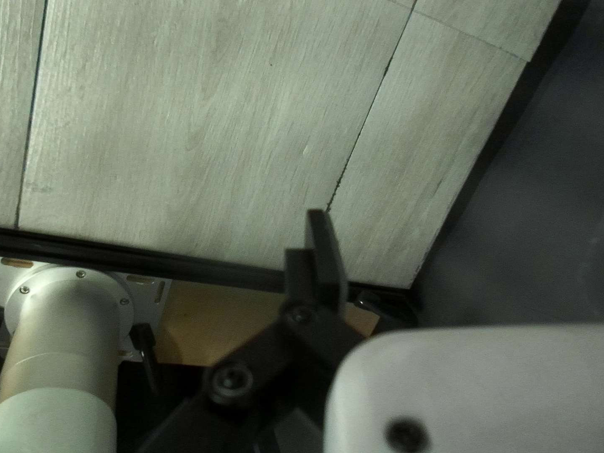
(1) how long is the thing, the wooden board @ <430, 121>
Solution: About 29.4 cm, I think.
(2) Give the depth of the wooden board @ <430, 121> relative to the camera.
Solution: About 48.3 cm from the camera.
